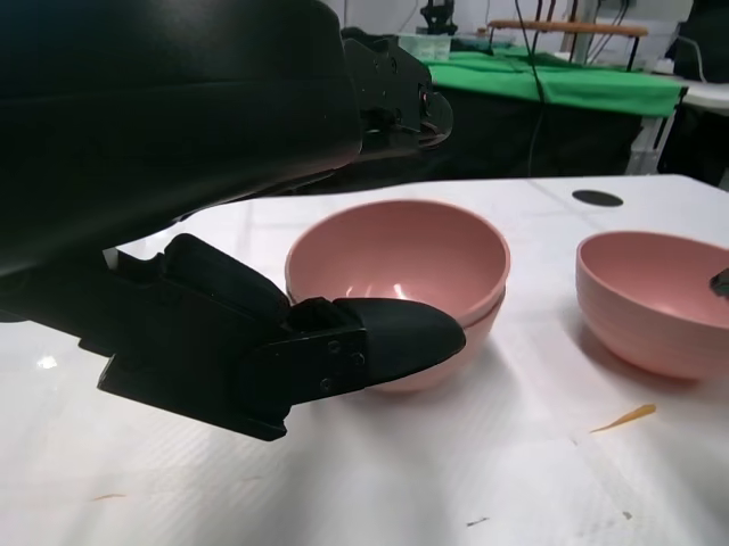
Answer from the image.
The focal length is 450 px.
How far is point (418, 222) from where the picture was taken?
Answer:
About 299mm
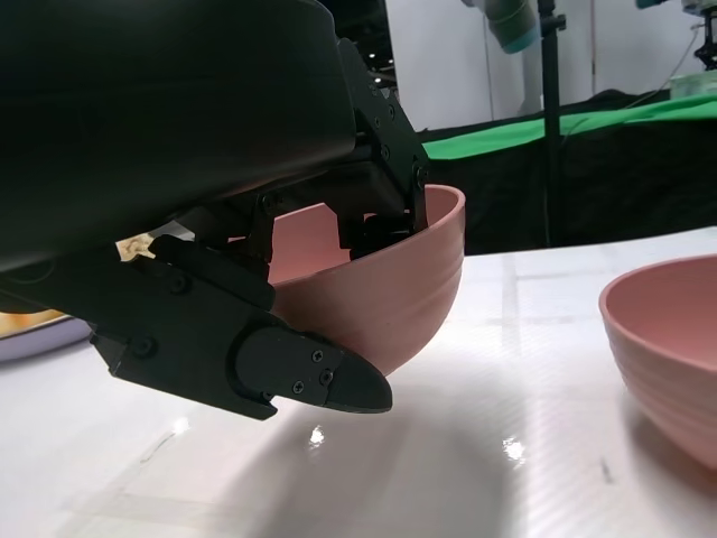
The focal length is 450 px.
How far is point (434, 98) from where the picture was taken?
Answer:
About 2007mm
